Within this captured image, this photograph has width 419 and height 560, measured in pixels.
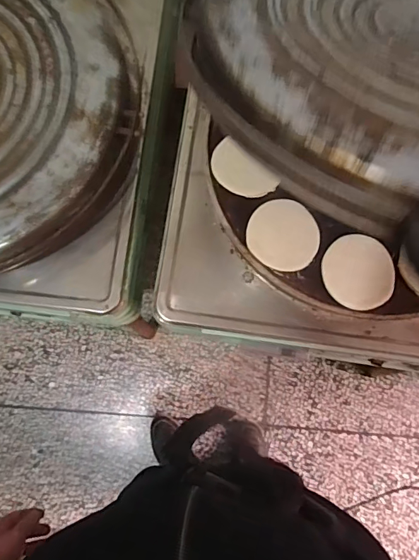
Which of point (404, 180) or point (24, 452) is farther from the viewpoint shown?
point (24, 452)

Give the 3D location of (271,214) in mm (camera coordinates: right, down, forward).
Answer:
(100, -106, 717)

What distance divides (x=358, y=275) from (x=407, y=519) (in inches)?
39.79

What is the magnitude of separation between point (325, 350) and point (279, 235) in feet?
0.818

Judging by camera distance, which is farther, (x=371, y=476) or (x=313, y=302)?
(x=371, y=476)

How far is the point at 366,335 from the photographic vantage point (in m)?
0.740

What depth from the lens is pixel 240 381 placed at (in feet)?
4.505

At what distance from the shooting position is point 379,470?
134.1 centimetres

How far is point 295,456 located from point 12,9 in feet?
4.270

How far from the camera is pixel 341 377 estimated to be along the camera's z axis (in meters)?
1.385

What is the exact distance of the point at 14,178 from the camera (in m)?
0.672

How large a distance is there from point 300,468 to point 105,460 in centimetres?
59.8

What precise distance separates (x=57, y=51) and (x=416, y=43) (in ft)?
1.771

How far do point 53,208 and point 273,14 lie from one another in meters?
0.397

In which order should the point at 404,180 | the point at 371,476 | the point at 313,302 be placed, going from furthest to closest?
the point at 371,476
the point at 313,302
the point at 404,180

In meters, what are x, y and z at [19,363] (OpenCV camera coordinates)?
(-0.602, 0.266, 1.402)

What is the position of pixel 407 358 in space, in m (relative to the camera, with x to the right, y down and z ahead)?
(0.365, 0.145, 0.814)

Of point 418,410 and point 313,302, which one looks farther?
point 418,410

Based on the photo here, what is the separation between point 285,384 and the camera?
136.9cm

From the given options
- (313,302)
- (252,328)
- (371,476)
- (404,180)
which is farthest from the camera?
(371,476)

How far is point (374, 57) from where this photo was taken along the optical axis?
0.487 meters

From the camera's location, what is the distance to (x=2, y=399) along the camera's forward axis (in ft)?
4.553

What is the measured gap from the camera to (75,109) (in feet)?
2.279
